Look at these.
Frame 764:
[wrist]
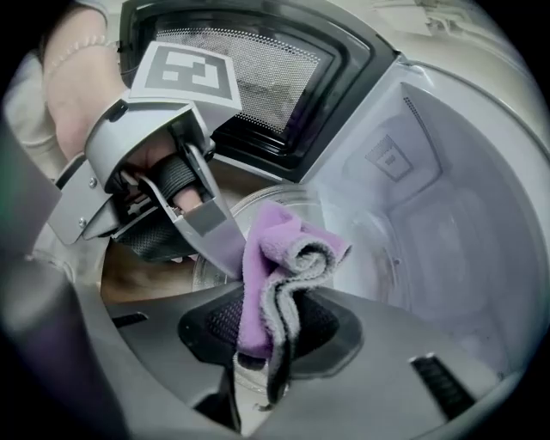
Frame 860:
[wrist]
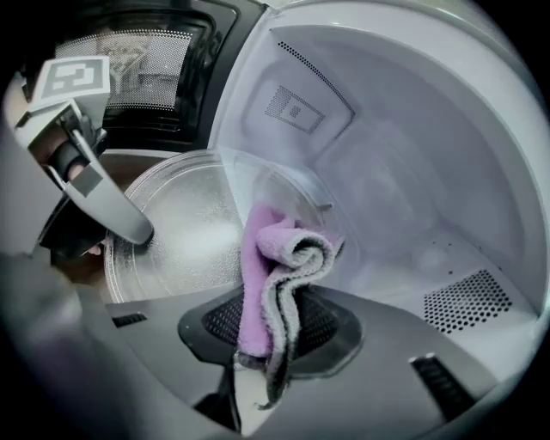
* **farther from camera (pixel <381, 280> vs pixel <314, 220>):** Pixel <314, 220>.
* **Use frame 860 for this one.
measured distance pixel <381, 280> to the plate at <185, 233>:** 23.3 cm.
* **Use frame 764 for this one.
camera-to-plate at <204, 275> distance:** 10.8 cm.
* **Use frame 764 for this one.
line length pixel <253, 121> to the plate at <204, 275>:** 19.6 cm.
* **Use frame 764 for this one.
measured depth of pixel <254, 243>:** 10.0 cm.
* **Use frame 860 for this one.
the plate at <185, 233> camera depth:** 11.4 cm.
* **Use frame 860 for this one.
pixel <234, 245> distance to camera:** 13.1 cm.
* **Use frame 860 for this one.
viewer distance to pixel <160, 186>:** 11.7 cm.
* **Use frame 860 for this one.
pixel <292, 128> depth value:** 23.8 cm.
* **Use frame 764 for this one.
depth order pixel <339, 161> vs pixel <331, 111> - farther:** Pixel <339, 161>.
